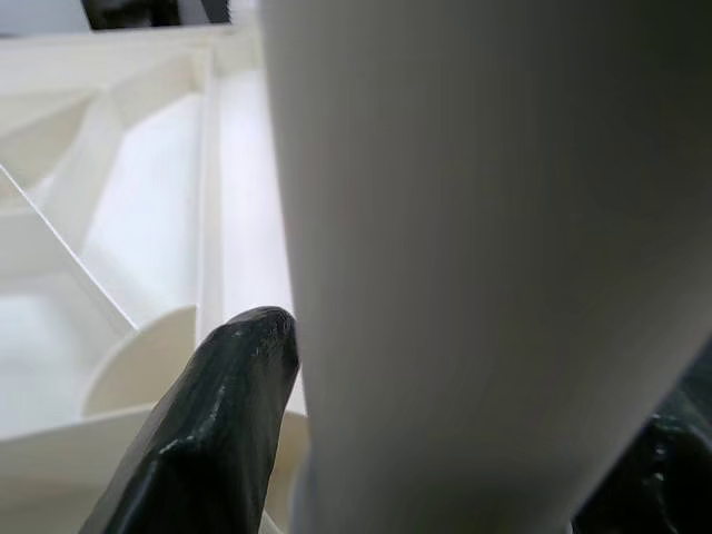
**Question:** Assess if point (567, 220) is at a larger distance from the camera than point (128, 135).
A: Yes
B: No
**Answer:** B: No

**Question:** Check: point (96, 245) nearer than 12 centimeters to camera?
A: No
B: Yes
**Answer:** A: No

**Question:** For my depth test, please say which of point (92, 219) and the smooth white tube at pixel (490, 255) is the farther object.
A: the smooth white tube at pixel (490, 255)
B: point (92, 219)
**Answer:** B: point (92, 219)

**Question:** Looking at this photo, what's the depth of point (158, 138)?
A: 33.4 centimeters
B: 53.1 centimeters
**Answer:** A: 33.4 centimeters

